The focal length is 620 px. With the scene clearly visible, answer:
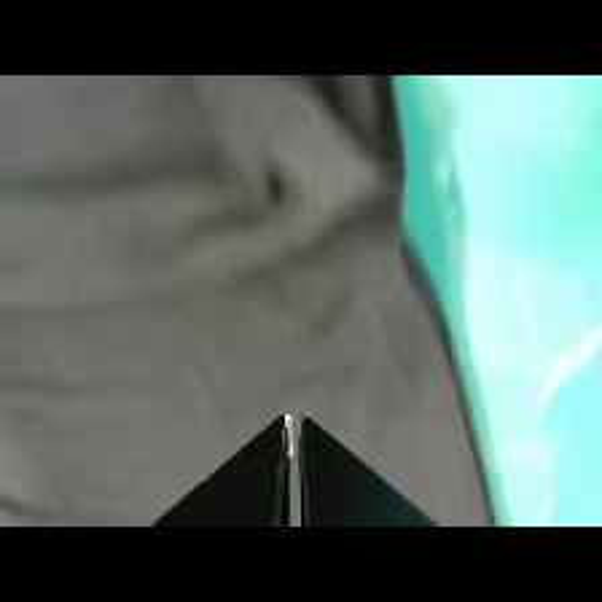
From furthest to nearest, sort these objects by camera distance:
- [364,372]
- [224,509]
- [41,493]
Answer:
1. [41,493]
2. [364,372]
3. [224,509]

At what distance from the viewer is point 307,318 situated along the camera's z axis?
0.310m

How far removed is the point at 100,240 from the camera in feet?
1.069

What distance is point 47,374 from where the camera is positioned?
393mm

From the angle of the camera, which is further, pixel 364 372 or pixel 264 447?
pixel 364 372

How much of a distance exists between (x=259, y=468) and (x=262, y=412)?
207 mm

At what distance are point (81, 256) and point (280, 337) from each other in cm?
11.8

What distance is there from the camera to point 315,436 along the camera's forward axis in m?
0.149

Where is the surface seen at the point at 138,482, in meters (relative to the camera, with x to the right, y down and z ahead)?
(-0.081, 0.098, 0.407)

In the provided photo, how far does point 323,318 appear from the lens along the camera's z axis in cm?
31.0

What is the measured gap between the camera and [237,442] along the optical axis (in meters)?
0.353

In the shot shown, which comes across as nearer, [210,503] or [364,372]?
[210,503]

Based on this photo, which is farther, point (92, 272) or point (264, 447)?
point (92, 272)

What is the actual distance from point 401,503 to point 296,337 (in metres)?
0.203

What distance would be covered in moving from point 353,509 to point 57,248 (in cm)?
27.3

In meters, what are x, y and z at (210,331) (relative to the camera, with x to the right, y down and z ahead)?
(-0.026, -0.001, 0.324)

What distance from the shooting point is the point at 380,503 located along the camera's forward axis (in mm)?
112

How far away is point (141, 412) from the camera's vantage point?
0.375 metres

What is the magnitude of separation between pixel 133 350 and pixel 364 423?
137 millimetres

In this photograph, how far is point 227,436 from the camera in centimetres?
35.5

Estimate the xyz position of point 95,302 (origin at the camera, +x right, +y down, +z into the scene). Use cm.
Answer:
(-9.4, -1.8, 34.7)

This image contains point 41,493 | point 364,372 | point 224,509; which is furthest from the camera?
point 41,493

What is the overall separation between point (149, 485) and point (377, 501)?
1.028ft
